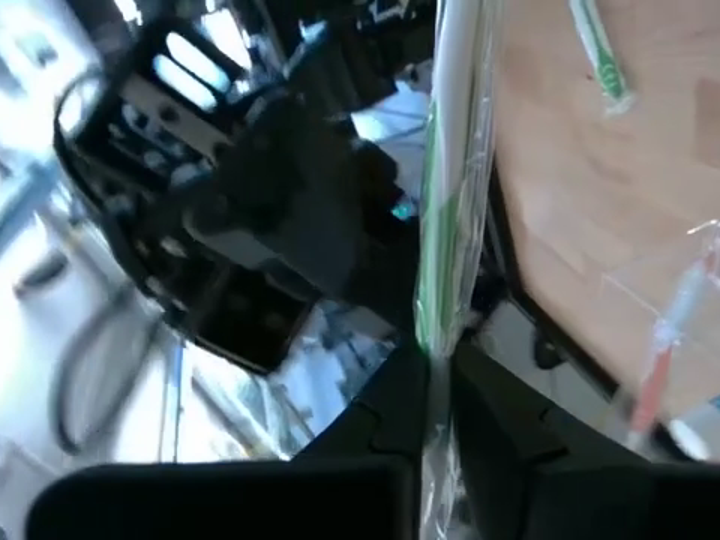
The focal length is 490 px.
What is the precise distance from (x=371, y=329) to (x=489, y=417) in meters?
0.118

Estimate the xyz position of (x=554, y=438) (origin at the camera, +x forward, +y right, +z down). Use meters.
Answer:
(0.062, 0.025, 0.022)

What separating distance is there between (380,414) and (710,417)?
234 millimetres

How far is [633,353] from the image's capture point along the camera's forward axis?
446 mm

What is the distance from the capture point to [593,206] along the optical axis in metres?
0.400

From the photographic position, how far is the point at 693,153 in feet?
0.885

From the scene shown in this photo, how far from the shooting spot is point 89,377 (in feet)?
9.823

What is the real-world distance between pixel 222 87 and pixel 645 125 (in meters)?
0.261

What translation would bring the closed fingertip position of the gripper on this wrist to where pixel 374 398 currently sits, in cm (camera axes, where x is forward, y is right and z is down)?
(-3.2, -1.5, 0.0)

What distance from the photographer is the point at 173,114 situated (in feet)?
0.569

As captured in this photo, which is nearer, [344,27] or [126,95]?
[126,95]

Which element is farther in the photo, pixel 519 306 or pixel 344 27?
pixel 519 306

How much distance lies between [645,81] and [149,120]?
0.274 m

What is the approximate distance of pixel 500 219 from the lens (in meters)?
0.602

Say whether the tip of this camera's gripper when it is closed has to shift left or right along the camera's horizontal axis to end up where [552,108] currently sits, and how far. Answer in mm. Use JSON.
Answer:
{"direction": "right", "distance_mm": 142}

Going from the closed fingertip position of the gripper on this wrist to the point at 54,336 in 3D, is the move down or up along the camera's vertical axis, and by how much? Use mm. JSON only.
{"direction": "down", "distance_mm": 364}

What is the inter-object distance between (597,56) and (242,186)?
10.25 inches

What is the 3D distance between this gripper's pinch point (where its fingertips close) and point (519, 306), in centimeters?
58.7

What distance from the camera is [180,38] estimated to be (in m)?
0.170

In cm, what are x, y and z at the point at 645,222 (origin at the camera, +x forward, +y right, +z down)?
(34.3, 21.0, -3.5)

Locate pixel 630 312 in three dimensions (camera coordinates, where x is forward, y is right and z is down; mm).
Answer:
(418, 243, 38)

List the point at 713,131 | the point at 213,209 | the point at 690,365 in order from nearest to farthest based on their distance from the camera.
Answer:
the point at 213,209, the point at 713,131, the point at 690,365

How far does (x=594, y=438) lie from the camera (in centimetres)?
6.1

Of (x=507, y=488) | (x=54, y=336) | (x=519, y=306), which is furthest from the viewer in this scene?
(x=54, y=336)

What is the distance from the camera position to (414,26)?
49.1 centimetres

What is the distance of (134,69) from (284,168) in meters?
0.062
